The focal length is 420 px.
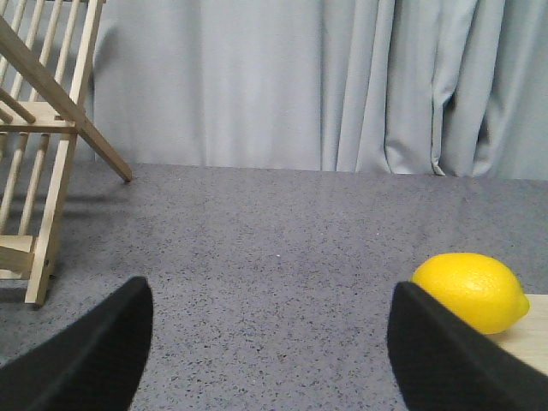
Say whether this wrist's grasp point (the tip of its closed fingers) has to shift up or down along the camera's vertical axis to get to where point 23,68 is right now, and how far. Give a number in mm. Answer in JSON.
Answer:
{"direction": "up", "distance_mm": 128}

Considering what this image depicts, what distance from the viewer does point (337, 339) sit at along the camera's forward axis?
14.58 inches

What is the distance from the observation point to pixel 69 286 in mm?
418

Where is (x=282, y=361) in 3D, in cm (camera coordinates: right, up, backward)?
(0.6, -14.2, -34.7)

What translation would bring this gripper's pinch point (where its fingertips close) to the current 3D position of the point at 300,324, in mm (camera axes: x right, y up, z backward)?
(24, -91, -268)

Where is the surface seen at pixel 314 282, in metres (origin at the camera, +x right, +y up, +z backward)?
(0.042, -0.098, -0.438)

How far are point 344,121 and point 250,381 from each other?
0.431 metres

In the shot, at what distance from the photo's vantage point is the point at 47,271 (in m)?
0.401

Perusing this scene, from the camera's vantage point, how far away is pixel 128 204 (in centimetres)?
57.1

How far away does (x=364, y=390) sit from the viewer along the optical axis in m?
0.325

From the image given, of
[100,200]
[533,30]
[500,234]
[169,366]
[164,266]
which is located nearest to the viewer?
[169,366]

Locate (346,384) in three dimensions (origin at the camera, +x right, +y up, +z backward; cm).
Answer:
(5.6, -15.2, -32.9)

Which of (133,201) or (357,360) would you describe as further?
(133,201)

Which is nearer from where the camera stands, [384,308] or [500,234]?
[384,308]

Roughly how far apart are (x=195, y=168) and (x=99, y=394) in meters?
0.614

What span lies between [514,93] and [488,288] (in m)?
0.445

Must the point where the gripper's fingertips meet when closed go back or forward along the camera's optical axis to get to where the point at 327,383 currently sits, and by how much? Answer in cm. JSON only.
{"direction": "forward", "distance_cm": 21.4}

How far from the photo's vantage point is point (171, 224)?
529mm

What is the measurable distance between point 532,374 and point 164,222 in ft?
1.626

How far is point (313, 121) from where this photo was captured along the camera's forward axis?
2.161 ft

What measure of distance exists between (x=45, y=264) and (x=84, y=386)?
370mm

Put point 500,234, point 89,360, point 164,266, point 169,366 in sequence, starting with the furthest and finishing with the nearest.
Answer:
point 500,234, point 164,266, point 169,366, point 89,360

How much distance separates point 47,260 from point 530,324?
43.8 cm

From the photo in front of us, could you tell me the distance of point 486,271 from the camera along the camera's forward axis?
332 mm

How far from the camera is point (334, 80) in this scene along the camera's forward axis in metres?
0.624

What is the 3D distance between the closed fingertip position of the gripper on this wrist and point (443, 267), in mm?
270

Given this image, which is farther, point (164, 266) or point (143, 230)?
point (143, 230)
